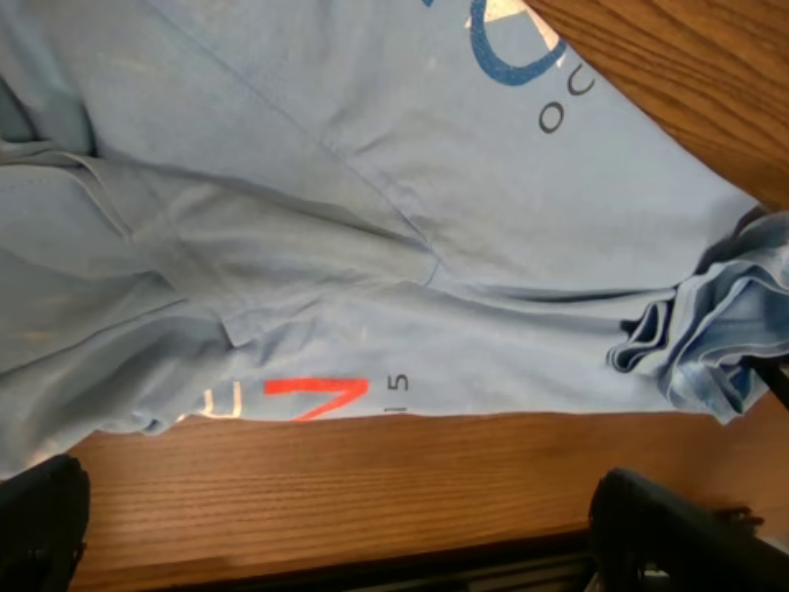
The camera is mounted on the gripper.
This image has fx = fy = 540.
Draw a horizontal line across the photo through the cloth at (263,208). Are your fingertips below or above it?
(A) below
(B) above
(A) below
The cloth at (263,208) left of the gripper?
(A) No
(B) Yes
(B) Yes
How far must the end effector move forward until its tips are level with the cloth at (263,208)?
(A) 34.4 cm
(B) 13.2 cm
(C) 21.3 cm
(B) 13.2 cm
